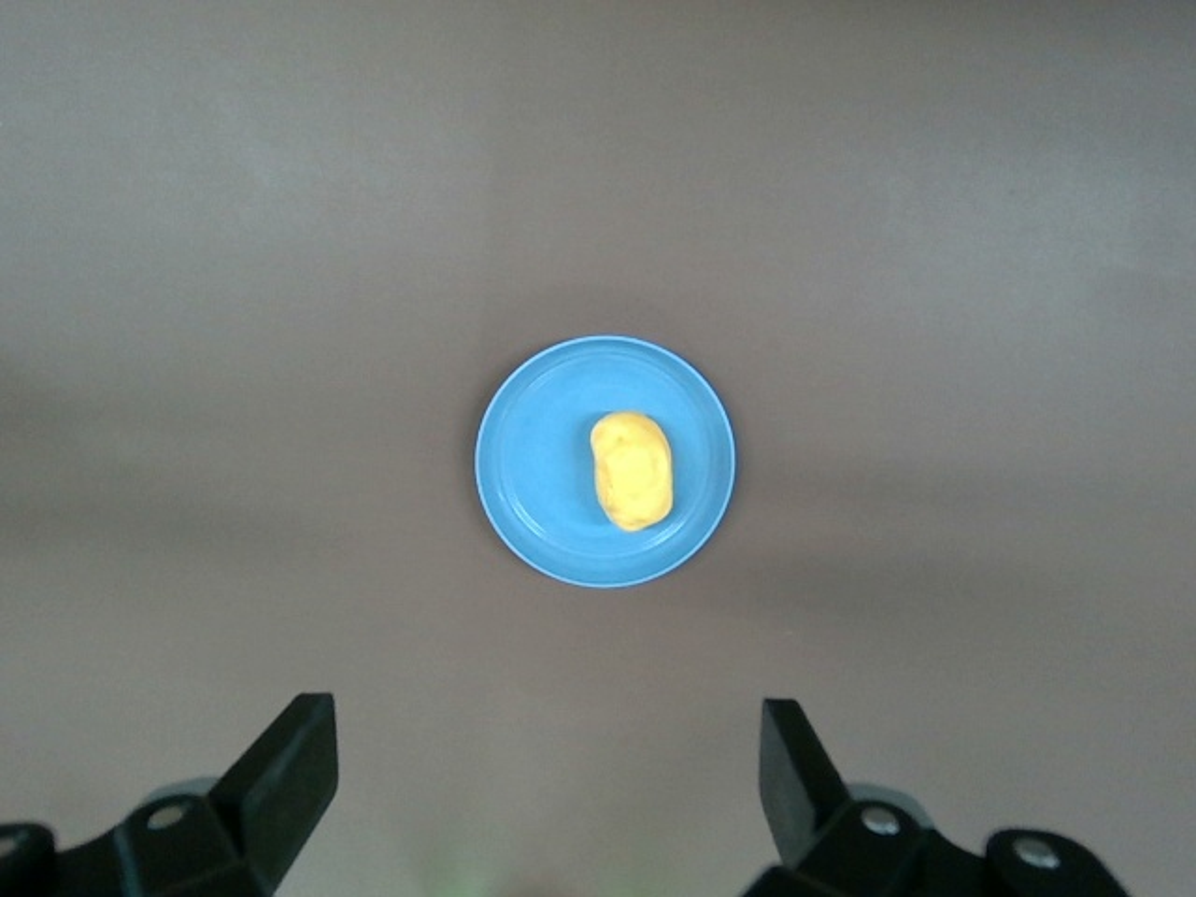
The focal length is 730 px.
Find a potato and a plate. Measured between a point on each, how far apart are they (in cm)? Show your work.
Potato: at (632, 456), depth ≈ 53.5 cm
Plate: at (533, 458), depth ≈ 57.0 cm
Difference across the image ≈ 7.6 cm
Depth difference = 57.0 - 53.5 = 3.5 cm
Distance = sqrt(difference across the image^2 + depth difference^2) = sqrt(7.6^2 + 3.5^2) = 8.4 cm
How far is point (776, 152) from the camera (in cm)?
53.0
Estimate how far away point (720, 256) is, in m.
0.546
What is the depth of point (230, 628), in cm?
60.1
